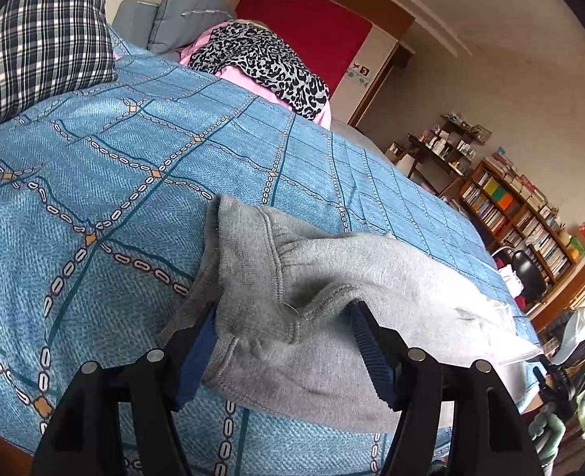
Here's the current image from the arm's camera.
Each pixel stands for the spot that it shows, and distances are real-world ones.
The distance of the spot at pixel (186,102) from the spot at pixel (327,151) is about 37.7 centimeters.
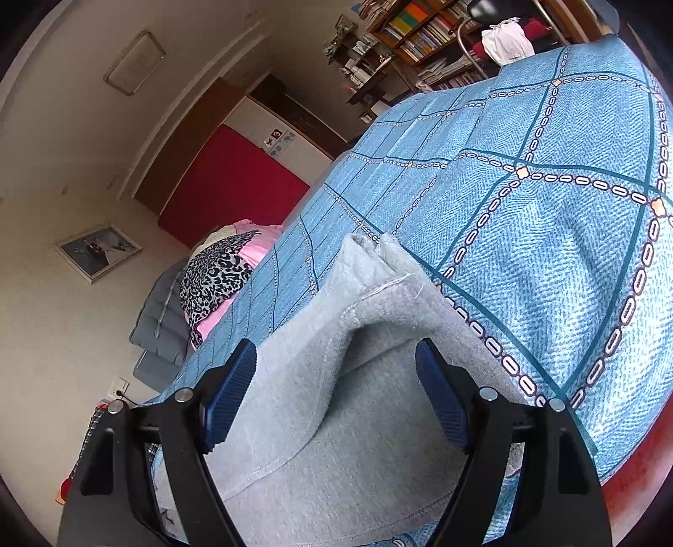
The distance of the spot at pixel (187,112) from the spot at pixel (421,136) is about 433.6 centimeters.
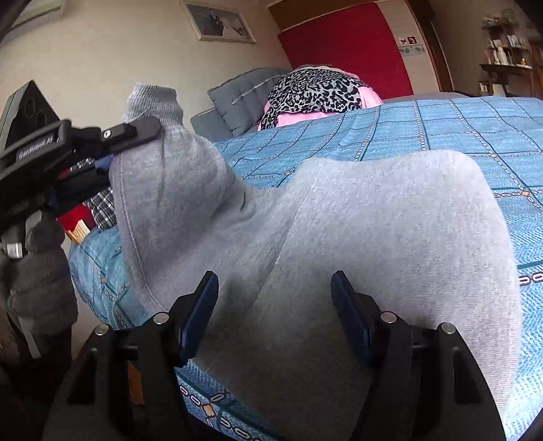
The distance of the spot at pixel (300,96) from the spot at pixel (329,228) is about 114.7 centimeters.
